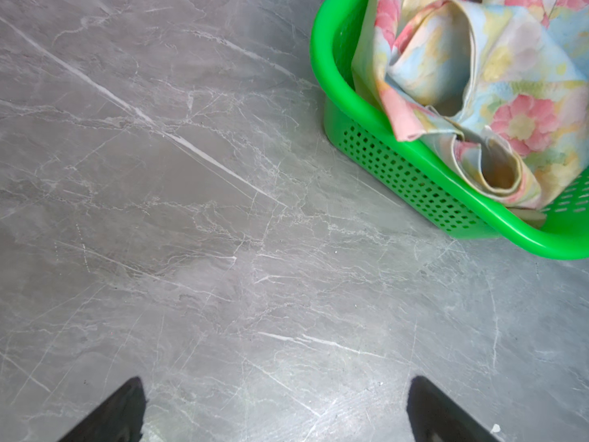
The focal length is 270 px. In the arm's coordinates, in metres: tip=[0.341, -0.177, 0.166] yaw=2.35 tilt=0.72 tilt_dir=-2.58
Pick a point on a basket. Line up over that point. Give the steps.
Basket: at (588, 213)
Spot straight below the gripper: (244, 341)
Offset right in the image ≈ 0.279 m
Offset up in the image ≈ 0.097 m
Image right, in the arm's axes = (cos(yaw), sin(yaw)) = (cos(2.35), sin(2.35)) = (-0.703, 0.711)
Image up, in the arm's axes = (-sin(yaw), cos(yaw)) = (-0.711, -0.703)
Move = offset right × image right + offset up × image up = 0.279 × (-0.703, 0.711) + 0.097 × (-0.711, -0.703) = (-0.265, 0.130) m
New position = tip + move = (0.341, -0.177) + (-0.265, 0.130) = (0.076, -0.047) m
Distance to move = √((-0.265)² + 0.130²) = 0.295 m
Already lined up (within 0.02 m)? 0.295 ≥ 0.02, so no
